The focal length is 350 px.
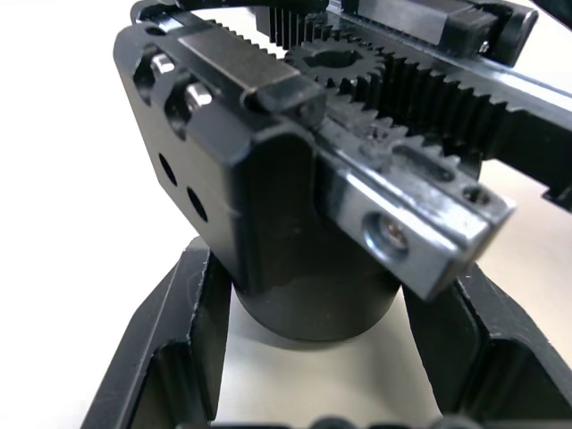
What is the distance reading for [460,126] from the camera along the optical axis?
0.058 m

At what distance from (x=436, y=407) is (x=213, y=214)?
7.3cm

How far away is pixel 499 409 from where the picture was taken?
64mm

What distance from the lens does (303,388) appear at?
0.291 feet

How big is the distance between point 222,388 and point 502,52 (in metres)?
0.096

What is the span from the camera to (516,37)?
0.064 m

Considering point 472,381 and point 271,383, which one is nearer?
point 472,381

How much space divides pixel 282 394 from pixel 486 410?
0.149 ft

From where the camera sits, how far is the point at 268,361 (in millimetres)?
93

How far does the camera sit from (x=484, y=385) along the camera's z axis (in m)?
0.063

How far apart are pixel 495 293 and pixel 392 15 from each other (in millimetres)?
56

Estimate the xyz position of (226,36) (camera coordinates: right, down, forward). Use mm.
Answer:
(-10, -31, 62)

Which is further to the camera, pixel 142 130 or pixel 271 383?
pixel 271 383

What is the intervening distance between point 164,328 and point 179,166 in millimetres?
28

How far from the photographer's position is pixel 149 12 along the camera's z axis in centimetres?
7.0

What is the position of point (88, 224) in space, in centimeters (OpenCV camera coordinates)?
(-6.8, 0.5, 12.2)

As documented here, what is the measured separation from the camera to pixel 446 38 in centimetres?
6.1

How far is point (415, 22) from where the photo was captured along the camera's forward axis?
64 mm

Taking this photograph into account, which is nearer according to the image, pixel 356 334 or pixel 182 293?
pixel 182 293

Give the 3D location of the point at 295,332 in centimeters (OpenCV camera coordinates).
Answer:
(0.2, 2.9, 8.5)

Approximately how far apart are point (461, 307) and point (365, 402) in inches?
1.54
